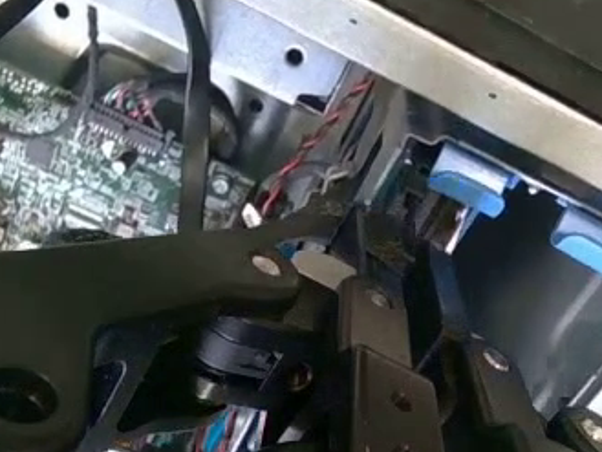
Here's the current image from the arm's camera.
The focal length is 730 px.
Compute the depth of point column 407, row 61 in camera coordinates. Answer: 130 millimetres
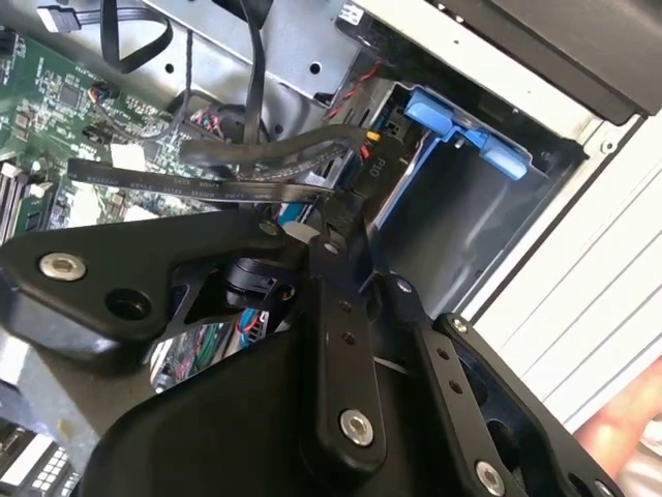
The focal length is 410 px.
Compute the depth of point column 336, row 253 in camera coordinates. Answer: 118 millimetres
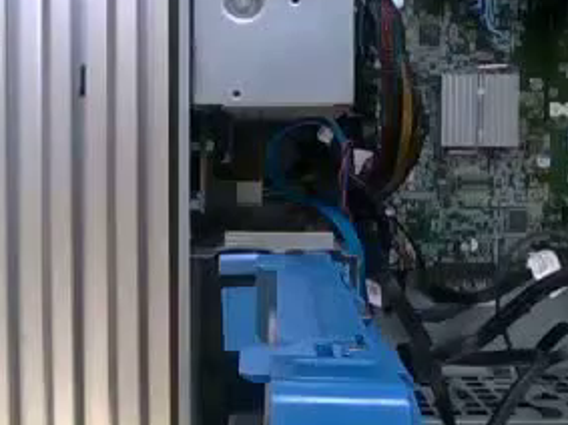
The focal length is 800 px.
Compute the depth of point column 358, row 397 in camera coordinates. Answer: 118 millimetres
